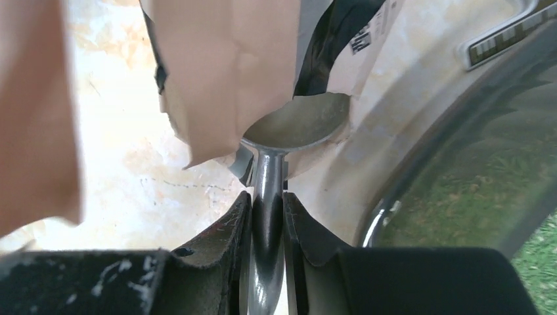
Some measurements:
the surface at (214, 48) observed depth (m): 0.085
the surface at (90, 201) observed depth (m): 0.229
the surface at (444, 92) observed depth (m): 0.217
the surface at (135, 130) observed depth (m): 0.225
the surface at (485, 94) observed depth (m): 0.151
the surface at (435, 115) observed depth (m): 0.217
